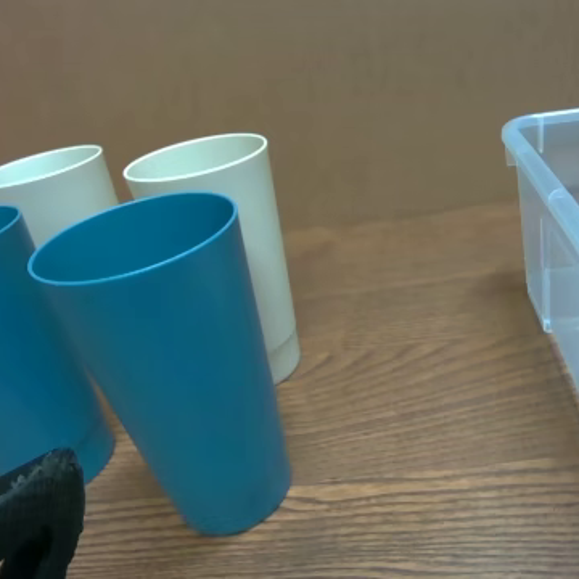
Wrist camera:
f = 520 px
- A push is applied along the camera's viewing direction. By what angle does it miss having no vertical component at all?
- 28 deg
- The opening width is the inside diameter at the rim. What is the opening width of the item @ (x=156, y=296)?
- 0.086 m
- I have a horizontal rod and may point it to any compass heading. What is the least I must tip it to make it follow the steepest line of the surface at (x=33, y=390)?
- 85 deg
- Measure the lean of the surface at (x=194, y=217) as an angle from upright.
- 16 deg
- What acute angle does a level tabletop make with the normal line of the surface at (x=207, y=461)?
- 5 deg
